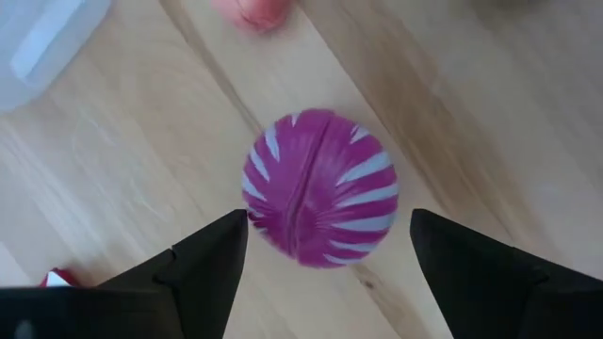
Comparing point 59,156 with point 368,302, the nearer to the camera is point 368,302.
The direct distance between point 79,290 and point 256,241 works out to 109mm.
Point 306,201 has a depth from the camera of 91mm.
Measured from the camera, the closer of point 256,241 and point 411,189 is point 411,189.
